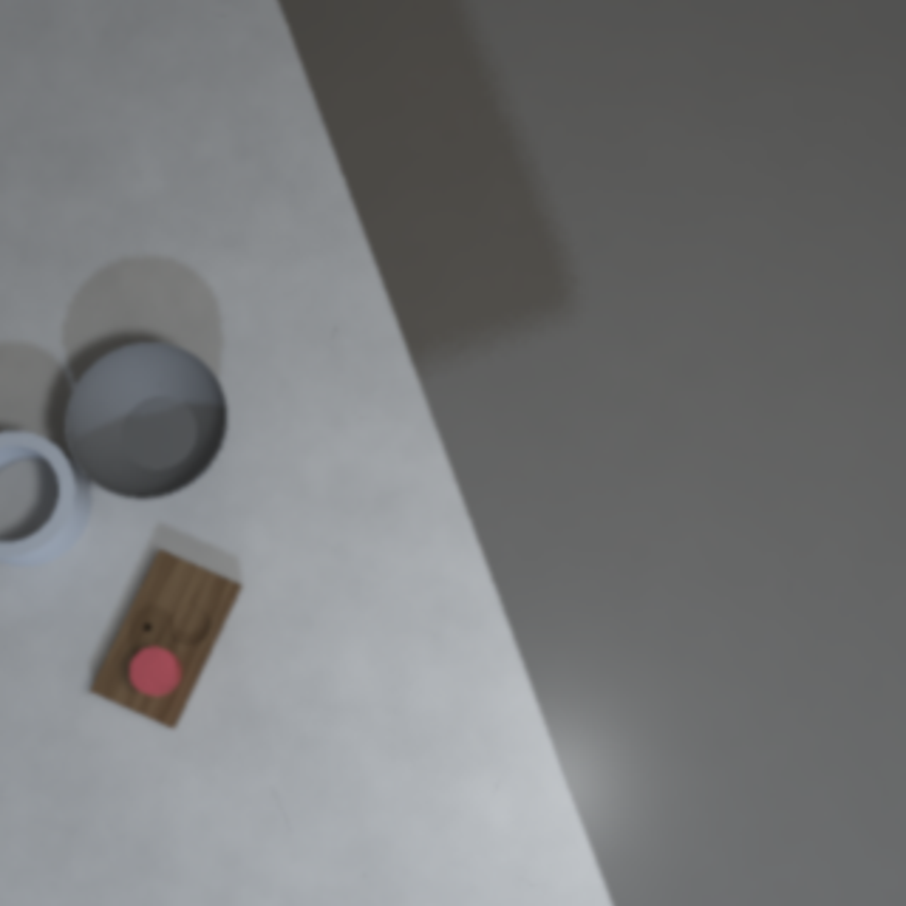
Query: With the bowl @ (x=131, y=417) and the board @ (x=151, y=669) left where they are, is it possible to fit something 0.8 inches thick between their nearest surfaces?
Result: yep
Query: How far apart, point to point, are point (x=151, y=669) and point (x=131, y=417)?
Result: 8.3 inches
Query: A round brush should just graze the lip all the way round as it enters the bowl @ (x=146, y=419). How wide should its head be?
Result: 4.9 inches
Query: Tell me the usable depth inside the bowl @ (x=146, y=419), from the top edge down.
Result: 1.7 inches
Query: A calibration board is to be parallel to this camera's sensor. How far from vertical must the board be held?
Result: 77°
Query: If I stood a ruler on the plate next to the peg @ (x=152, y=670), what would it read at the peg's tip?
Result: 0.8 inches
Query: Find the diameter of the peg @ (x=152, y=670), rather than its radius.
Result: 1.4 inches
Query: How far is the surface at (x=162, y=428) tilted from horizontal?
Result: 0°
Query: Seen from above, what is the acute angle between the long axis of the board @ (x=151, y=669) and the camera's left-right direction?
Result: 66°
